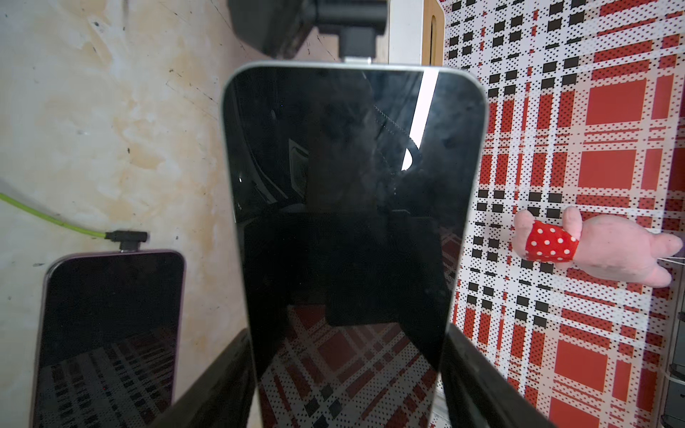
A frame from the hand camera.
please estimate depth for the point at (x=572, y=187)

Approximately 0.485 m.

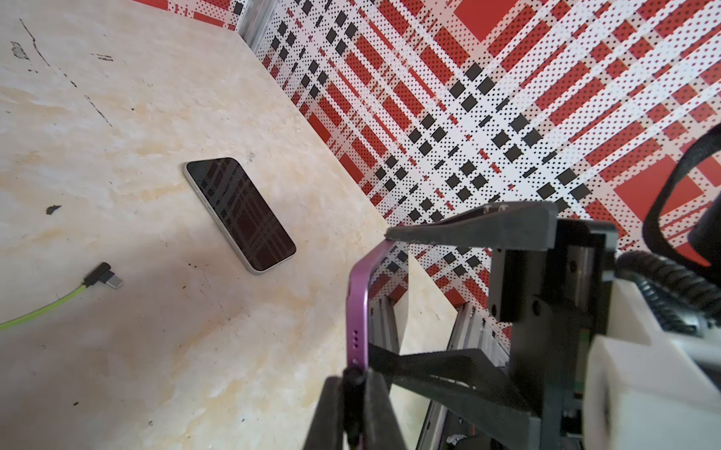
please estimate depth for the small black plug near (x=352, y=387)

Approximately 0.084 m.

